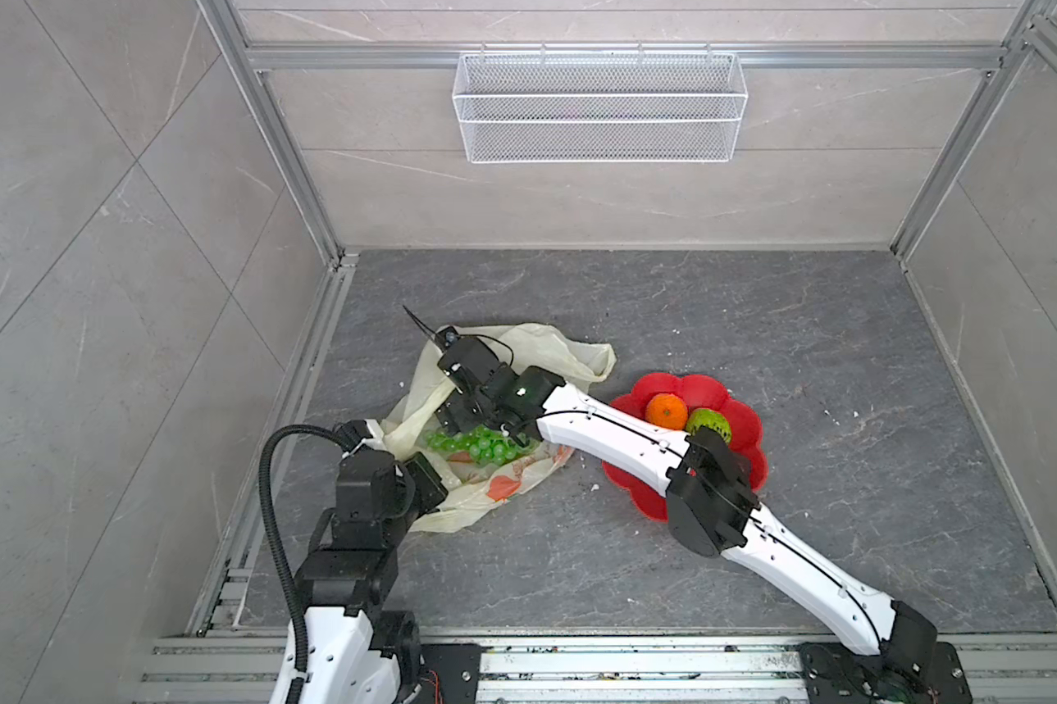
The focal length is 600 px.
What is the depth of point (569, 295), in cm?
115.7
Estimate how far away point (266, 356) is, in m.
1.046
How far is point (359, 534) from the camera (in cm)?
61.2
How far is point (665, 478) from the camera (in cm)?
63.6
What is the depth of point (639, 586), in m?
0.825
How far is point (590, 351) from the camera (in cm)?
96.0
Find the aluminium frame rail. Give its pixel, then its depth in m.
(342, 263), 1.243 m
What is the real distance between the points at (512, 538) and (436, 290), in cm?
50.9
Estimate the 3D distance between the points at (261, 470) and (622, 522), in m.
0.498
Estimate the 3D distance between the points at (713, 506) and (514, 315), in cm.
59.1
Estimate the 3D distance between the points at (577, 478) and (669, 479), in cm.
32.0
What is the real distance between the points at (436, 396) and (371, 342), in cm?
31.5
